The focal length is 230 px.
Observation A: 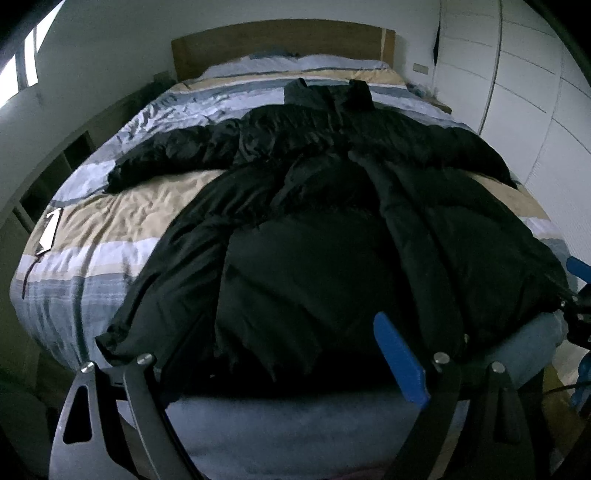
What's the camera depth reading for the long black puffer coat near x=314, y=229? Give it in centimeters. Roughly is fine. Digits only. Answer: 23
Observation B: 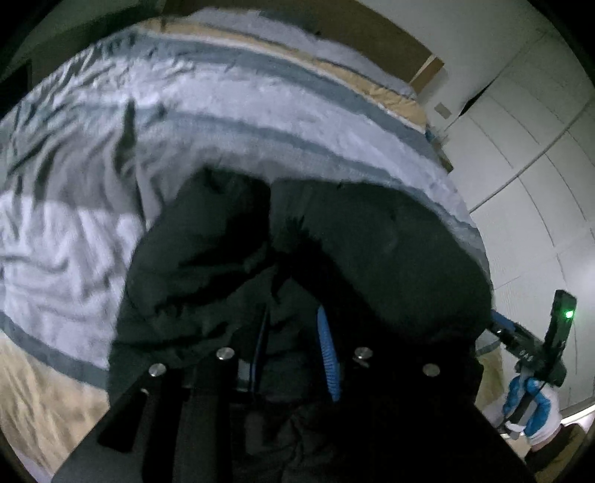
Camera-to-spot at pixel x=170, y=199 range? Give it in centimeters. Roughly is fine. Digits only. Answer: 27
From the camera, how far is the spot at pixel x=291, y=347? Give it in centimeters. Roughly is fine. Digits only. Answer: 17
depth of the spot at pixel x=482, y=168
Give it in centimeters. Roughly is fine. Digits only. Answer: 120
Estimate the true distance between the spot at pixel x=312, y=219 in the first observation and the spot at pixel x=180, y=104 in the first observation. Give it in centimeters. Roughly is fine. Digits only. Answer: 118
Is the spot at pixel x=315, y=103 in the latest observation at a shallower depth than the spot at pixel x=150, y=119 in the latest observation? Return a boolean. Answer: False
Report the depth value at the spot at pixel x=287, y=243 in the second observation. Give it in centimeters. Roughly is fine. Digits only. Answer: 22
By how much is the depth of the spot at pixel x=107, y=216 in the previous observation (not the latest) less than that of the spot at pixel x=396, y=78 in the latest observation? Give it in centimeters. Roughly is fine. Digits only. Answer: 67
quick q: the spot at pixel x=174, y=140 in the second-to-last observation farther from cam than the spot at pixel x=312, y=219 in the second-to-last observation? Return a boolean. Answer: True
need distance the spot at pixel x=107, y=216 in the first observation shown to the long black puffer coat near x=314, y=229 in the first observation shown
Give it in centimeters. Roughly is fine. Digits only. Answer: 46
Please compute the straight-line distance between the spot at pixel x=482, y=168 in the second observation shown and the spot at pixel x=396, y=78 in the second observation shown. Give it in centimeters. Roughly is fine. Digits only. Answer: 88
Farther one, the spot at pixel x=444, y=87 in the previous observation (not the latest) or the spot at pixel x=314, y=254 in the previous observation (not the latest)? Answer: spot at pixel x=444, y=87 in the previous observation (not the latest)
